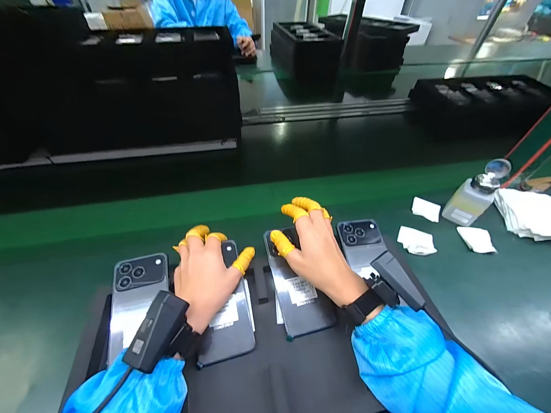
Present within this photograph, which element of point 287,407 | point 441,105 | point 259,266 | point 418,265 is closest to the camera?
point 287,407

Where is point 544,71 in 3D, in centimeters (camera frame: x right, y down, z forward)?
(193.8, -97.7, 168.3)

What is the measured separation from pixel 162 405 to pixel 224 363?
9.1 cm

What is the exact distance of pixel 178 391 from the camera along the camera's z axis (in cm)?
24.4

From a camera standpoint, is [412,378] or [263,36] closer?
[412,378]

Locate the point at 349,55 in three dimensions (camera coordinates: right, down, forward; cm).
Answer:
(34.7, -71.0, 109.6)

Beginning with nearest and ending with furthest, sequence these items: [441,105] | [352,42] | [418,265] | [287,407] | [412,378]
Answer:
[412,378] < [287,407] < [418,265] < [441,105] < [352,42]

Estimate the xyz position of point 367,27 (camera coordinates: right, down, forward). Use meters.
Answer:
(0.462, -0.902, 1.178)

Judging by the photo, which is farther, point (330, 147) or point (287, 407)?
point (330, 147)

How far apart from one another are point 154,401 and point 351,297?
0.767 feet

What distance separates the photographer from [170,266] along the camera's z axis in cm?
36.5

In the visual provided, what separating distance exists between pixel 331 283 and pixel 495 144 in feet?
2.584

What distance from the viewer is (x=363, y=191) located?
75.8cm

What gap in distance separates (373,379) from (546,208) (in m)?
0.528

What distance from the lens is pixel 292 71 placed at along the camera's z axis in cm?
108.0

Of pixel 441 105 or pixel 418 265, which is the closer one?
pixel 418 265

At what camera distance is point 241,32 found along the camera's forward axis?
1.219m

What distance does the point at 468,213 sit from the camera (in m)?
0.457

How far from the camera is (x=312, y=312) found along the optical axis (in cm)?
34.1

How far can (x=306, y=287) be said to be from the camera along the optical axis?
35.6 centimetres

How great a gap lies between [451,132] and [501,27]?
1.758 metres

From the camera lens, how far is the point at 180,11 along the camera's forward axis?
1168 mm

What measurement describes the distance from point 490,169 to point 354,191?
376 mm
